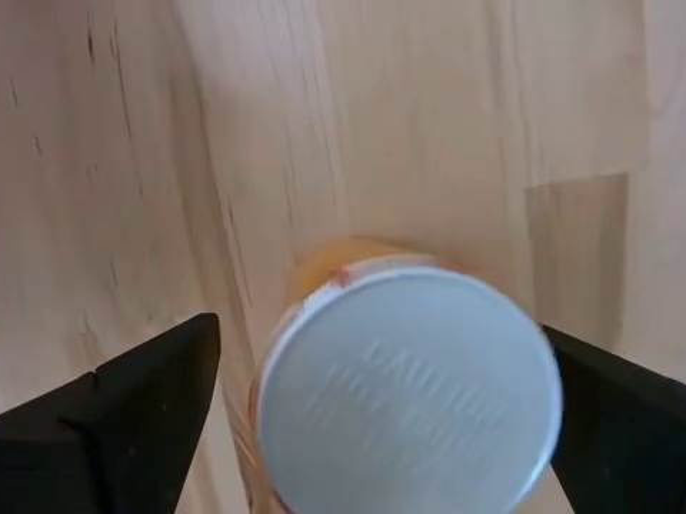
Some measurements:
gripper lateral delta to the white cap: 0.002 m right
